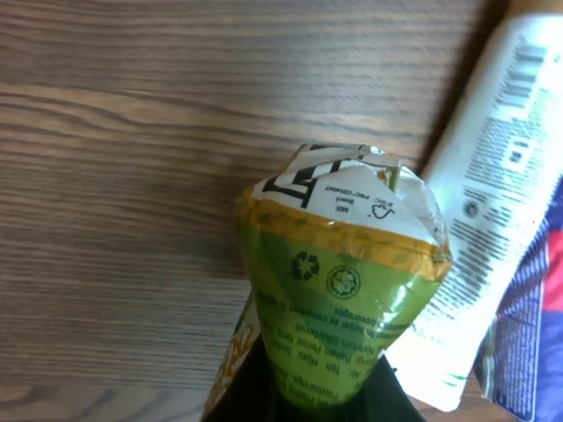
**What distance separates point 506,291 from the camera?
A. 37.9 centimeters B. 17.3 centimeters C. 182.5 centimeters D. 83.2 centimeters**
B

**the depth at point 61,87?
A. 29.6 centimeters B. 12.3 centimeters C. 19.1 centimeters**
C

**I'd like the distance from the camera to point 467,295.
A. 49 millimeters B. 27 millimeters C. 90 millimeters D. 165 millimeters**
D

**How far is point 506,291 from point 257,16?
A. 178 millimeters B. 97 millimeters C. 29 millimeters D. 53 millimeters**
A

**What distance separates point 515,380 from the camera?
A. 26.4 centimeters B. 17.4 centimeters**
B

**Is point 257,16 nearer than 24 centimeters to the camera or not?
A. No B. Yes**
B

